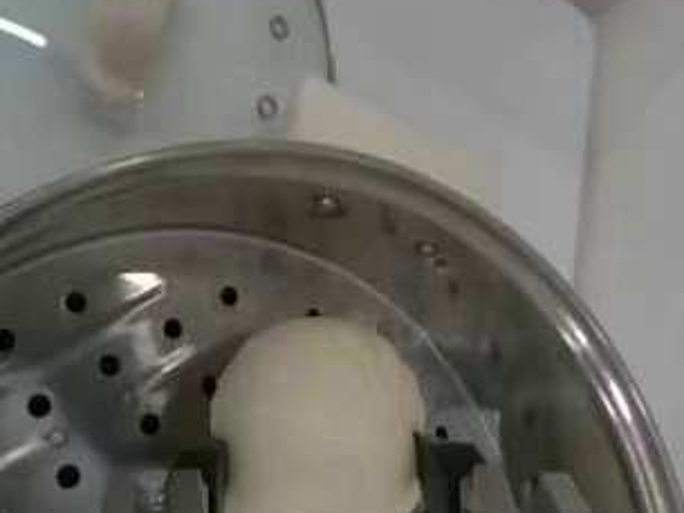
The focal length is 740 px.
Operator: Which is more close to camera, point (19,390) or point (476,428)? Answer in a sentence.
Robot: Of point (19,390) and point (476,428), nearest the camera position is point (19,390).
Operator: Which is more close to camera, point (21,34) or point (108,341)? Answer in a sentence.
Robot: Of point (21,34) and point (108,341), nearest the camera position is point (108,341).
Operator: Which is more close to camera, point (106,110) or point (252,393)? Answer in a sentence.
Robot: Of point (106,110) and point (252,393), nearest the camera position is point (252,393).
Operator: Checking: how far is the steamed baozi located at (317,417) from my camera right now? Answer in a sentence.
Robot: The steamed baozi located at (317,417) has a depth from the camera of 22.6 cm.
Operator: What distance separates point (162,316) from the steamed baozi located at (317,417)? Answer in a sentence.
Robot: A string stretched from point (162,316) to the steamed baozi located at (317,417) would measure 6.3 cm.
